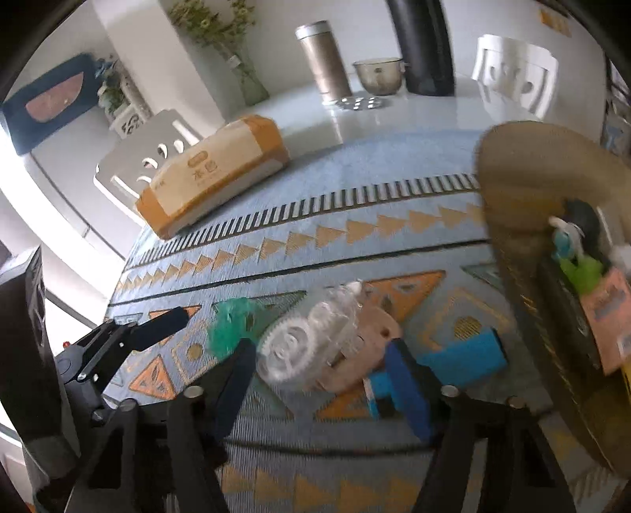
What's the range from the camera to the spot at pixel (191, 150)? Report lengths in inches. Approx. 9.0in
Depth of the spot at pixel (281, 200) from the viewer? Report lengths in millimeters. Approx. 243mm
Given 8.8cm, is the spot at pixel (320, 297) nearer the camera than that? No
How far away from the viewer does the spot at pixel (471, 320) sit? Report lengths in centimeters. Approx. 12.4cm
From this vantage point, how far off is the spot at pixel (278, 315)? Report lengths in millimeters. Approx. 168mm
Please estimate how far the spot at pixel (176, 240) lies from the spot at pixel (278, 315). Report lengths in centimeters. Approx. 20.3cm
